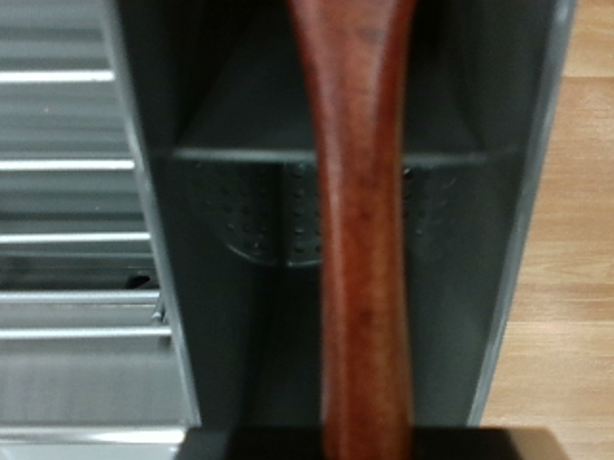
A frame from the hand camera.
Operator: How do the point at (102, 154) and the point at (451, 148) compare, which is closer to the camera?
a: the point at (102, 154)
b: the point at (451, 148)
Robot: b
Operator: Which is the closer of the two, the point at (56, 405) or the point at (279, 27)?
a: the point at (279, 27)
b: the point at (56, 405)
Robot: a
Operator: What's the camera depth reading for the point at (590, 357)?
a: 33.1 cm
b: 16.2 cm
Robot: a
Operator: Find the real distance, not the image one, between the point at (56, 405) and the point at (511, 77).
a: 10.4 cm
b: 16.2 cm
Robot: b
